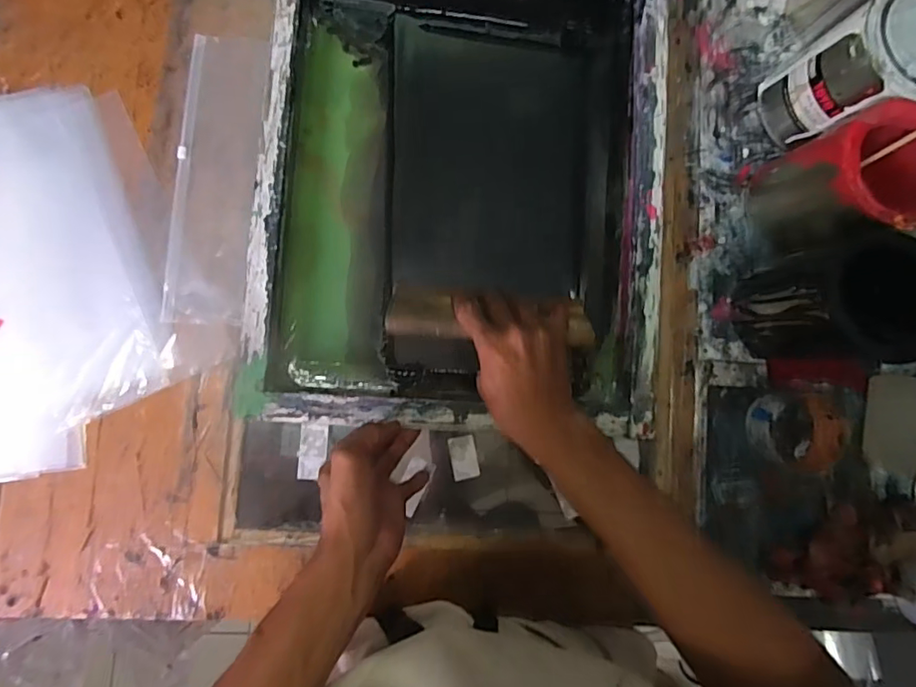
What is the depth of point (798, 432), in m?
0.53
